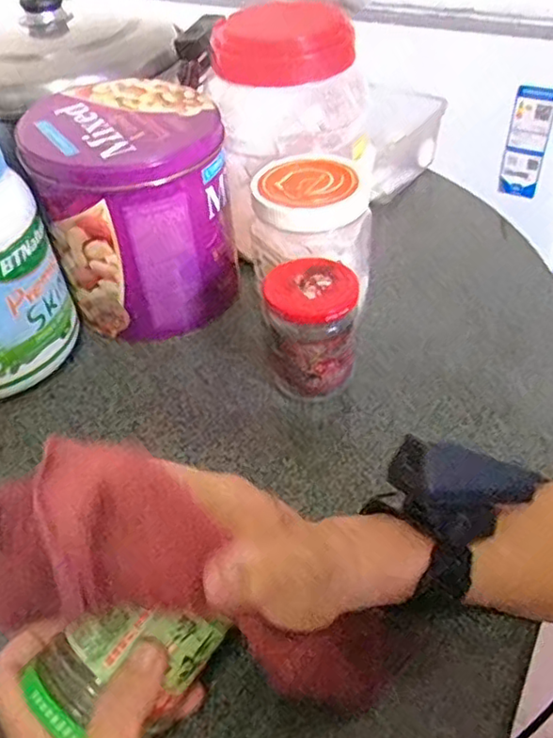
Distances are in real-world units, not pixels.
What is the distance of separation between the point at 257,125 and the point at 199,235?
0.108 meters

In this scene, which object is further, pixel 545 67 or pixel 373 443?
pixel 545 67

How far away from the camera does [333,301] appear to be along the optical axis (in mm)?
423

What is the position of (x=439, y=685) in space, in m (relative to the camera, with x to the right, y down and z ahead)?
(0.085, 0.165, 0.323)

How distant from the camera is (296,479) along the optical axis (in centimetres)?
42.8

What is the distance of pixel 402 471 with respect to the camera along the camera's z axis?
0.989 feet

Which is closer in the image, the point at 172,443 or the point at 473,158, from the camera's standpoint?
the point at 172,443

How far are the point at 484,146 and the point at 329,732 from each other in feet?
3.499

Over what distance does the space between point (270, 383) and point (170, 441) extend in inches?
3.51

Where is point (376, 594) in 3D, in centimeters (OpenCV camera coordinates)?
(4.7, 10.6, 29.3)

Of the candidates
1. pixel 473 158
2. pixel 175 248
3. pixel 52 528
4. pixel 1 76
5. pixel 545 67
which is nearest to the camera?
pixel 52 528

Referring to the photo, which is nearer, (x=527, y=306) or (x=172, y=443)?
(x=172, y=443)

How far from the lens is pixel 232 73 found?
50.7cm

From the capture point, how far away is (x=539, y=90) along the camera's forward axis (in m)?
1.000

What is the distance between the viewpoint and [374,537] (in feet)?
1.043

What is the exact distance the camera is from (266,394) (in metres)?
0.482

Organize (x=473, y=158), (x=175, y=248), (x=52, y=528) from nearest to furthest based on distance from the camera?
(x=52, y=528), (x=175, y=248), (x=473, y=158)

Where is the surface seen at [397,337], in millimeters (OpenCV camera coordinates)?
(100, -26, 524)

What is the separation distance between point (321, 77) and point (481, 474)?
1.146 feet

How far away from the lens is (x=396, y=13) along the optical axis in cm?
105.3

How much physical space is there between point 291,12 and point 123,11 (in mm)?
998

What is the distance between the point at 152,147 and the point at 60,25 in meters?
0.253

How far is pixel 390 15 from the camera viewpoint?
106.6 cm
